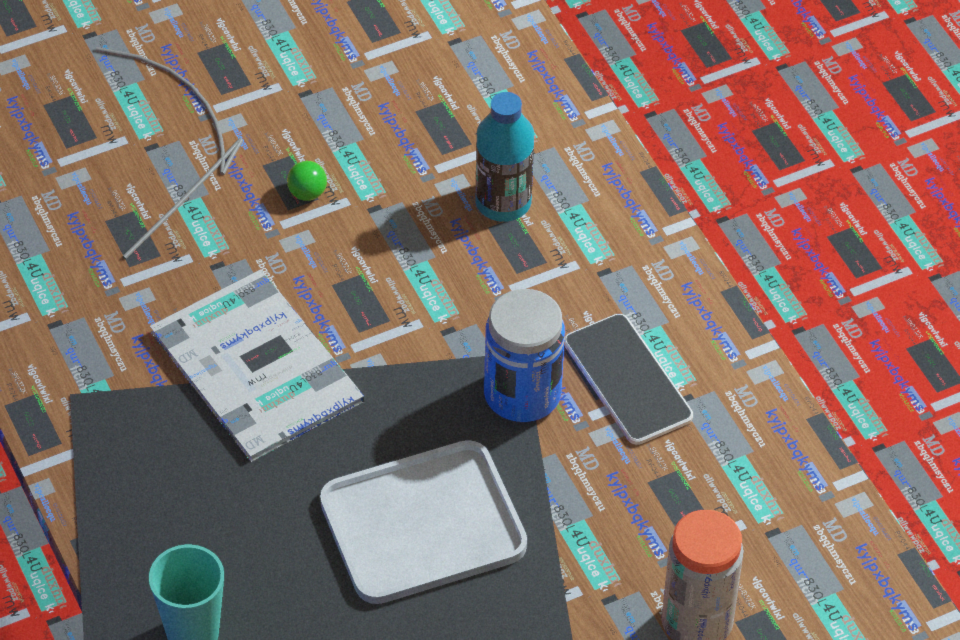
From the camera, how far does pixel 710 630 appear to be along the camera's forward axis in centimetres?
279.0

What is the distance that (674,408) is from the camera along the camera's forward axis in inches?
117.07

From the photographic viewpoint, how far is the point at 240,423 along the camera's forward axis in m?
2.952

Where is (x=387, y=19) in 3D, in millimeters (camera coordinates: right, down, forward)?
(-97, -315, 3288)

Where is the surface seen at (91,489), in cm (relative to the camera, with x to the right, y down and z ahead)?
(-36.1, 15.8, 291.6)

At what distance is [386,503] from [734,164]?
62.88 inches

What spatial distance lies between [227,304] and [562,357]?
34.4cm

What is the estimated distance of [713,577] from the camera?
8.939 feet

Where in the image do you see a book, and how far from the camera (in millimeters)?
(256, 365), 2994 millimeters

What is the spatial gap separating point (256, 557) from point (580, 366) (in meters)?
0.372

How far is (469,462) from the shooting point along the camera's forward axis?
9.633ft

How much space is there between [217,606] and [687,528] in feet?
1.373

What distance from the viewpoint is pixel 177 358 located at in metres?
2.998

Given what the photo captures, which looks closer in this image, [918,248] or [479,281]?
[479,281]

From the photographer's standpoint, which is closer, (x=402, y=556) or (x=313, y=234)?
(x=402, y=556)

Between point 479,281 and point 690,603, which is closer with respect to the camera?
point 690,603

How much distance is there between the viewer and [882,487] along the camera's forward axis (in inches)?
159.77

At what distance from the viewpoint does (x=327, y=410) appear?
116.62 inches
